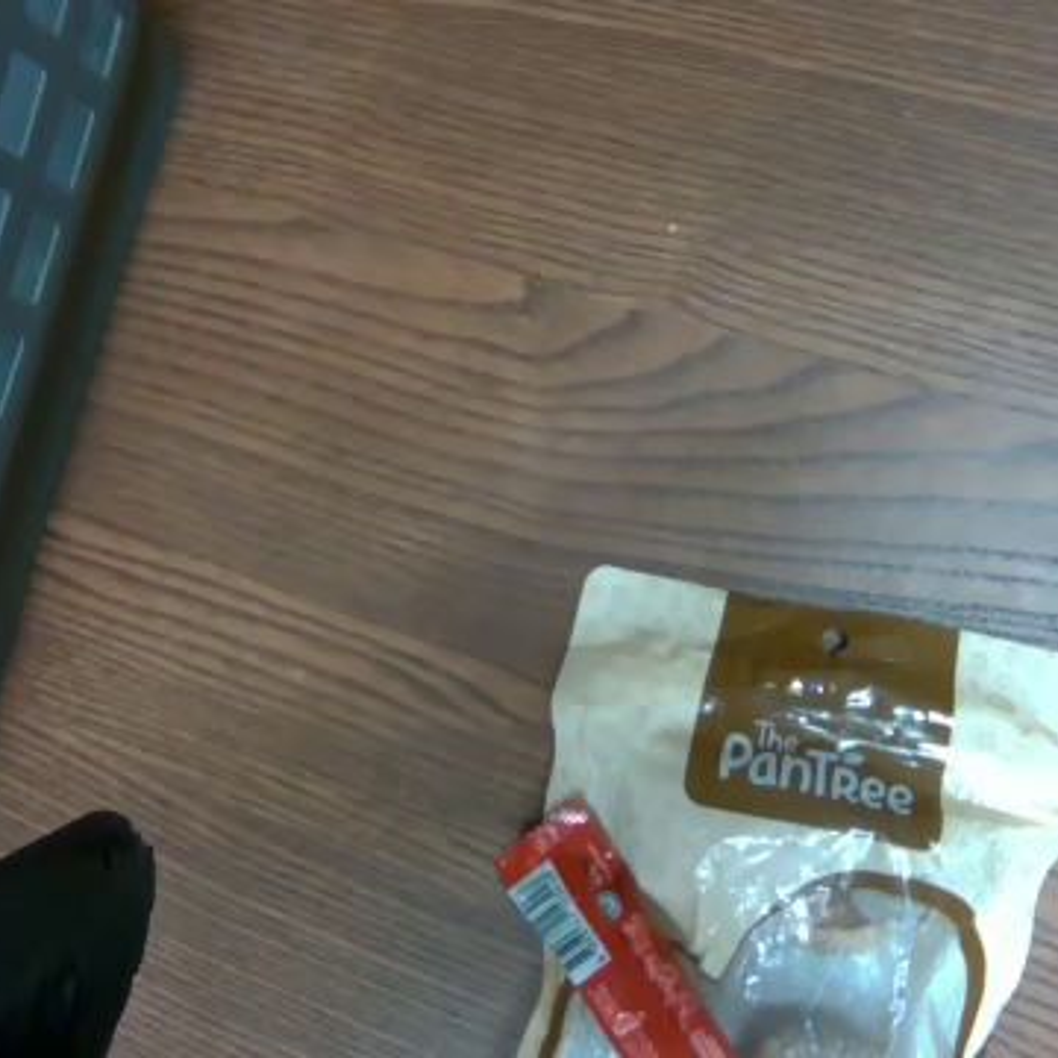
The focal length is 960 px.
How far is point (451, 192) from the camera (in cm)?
32.2
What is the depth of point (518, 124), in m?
0.320
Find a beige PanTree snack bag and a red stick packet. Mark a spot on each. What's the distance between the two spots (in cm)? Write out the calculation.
Beige PanTree snack bag: at (827, 762), depth ~ 27.6 cm
Red stick packet: at (565, 877), depth ~ 27.8 cm
Gap across the image ~ 8.3 cm
Depth gap = 27.8 - 27.6 = 0.2 cm
Straight-line distance = sqrt(gap across the image**2 + depth gap**2) = sqrt(8.3**2 + 0.2**2) = 8.3 cm
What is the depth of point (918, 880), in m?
0.264
